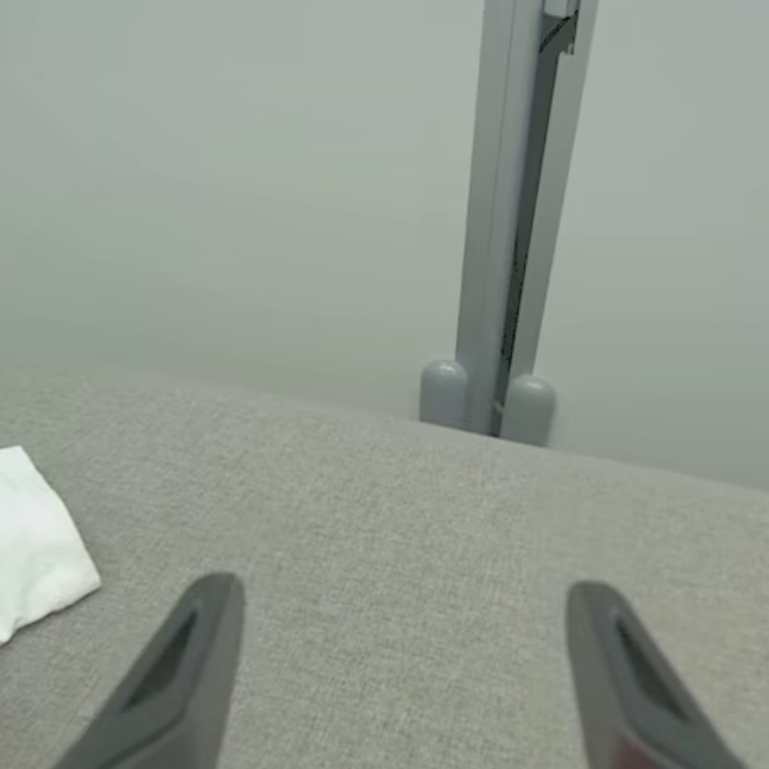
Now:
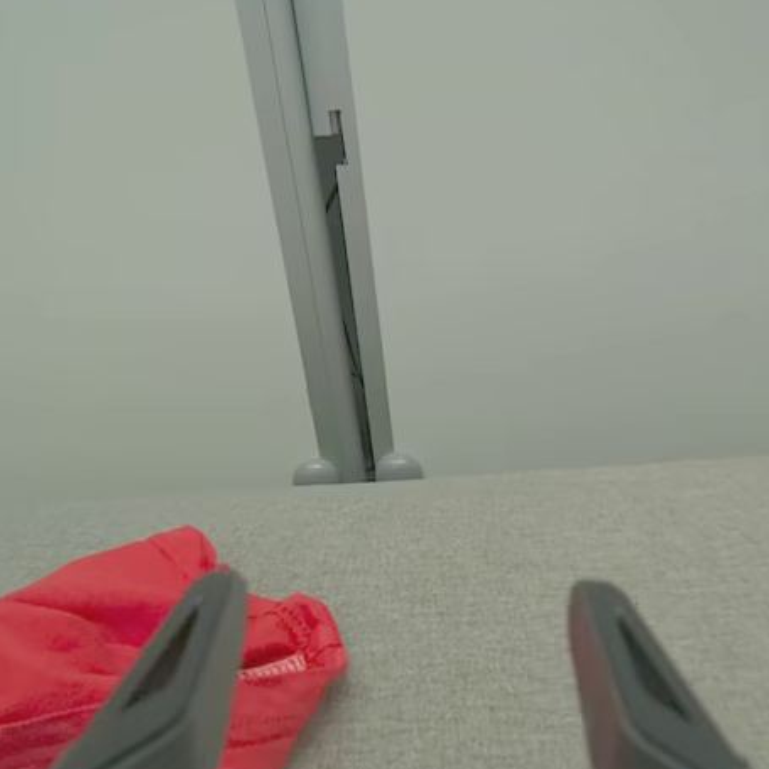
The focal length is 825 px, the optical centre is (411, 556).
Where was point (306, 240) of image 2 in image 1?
[503, 131]
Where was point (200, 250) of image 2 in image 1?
[386, 115]
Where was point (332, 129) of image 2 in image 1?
[567, 10]
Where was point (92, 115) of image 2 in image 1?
out of view
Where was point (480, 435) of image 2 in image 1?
[628, 381]
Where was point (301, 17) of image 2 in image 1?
out of view
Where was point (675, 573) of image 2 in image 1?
out of view
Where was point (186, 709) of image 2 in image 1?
on the gripper
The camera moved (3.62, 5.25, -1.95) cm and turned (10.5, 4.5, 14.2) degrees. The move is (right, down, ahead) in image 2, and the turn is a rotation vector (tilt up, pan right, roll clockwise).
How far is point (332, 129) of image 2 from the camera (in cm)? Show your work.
In image 1: (567, 10)
Lens distortion: too large to triangulate
Depth by eye ≈ 56.3 cm
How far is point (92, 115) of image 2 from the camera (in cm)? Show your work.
In image 1: out of view, so can't triangulate
Depth by eye ≈ 56.4 cm
